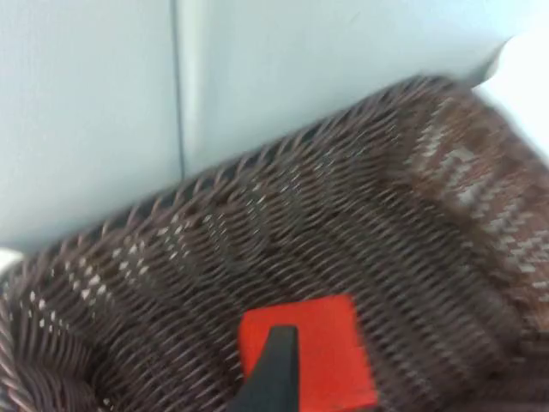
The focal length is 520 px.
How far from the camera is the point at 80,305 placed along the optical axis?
10.02 inches

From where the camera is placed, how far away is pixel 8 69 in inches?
8.59

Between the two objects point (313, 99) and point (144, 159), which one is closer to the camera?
point (144, 159)

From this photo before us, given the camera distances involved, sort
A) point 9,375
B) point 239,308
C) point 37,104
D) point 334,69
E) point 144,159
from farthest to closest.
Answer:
1. point 334,69
2. point 144,159
3. point 239,308
4. point 37,104
5. point 9,375

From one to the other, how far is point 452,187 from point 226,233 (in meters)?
0.141

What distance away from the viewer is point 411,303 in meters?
0.305

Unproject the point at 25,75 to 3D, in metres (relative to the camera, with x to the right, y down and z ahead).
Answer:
(-0.107, -0.059, 0.226)

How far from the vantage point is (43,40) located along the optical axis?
0.216 metres

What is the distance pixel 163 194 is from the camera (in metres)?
0.254

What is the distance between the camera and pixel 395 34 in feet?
1.138

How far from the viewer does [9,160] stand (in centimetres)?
26.1

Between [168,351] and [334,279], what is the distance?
0.330ft

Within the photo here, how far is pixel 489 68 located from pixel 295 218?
0.234 metres

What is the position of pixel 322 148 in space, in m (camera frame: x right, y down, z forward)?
(0.025, -0.037, 0.286)

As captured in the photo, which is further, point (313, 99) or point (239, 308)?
point (313, 99)

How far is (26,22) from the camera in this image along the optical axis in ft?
0.673

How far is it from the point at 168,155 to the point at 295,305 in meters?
0.139

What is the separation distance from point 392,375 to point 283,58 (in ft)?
0.615

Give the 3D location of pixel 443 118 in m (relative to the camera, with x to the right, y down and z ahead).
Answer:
(0.097, -0.058, 0.311)

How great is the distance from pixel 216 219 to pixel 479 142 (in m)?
0.158

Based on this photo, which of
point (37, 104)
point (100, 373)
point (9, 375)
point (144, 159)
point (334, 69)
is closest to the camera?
point (9, 375)

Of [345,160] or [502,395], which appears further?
[345,160]

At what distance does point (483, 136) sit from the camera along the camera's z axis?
30.3 cm
